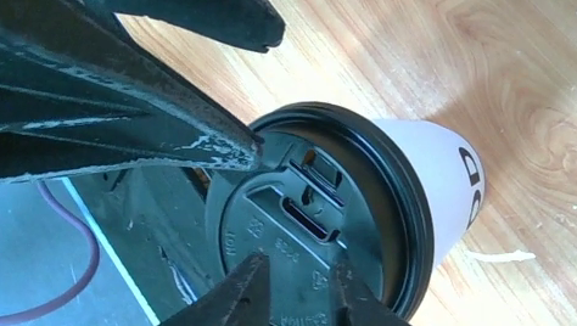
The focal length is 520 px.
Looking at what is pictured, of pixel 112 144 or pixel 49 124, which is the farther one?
pixel 112 144

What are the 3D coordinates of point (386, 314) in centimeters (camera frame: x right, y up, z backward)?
(1.8, -2.8, -9.5)

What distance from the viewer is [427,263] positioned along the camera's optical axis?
0.535 feet

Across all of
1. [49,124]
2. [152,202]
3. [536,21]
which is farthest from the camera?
[152,202]

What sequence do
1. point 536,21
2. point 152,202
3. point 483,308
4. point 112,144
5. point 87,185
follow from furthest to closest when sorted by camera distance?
1. point 87,185
2. point 152,202
3. point 483,308
4. point 536,21
5. point 112,144

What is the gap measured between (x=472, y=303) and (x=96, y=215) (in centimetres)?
32.3

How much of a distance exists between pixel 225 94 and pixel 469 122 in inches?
6.38

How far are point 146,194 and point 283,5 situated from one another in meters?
0.19

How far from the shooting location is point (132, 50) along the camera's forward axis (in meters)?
0.12

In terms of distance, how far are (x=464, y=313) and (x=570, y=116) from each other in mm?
113

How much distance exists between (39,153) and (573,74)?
8.20 inches

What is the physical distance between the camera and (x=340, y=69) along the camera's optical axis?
292 mm

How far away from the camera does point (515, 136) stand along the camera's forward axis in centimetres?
23.9

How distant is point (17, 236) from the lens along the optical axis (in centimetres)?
55.0

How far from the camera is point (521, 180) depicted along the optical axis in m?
0.24

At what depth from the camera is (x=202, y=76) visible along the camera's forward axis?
357 mm

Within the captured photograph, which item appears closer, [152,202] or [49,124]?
[49,124]

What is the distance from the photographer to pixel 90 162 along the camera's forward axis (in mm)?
148

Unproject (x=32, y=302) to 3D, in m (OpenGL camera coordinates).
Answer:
(-0.269, -0.148, -0.555)

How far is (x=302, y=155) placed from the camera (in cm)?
16.6

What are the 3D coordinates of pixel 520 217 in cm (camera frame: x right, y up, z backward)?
(11.1, -2.6, -24.3)

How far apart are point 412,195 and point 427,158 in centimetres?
4.1

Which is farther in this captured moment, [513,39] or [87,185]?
[87,185]
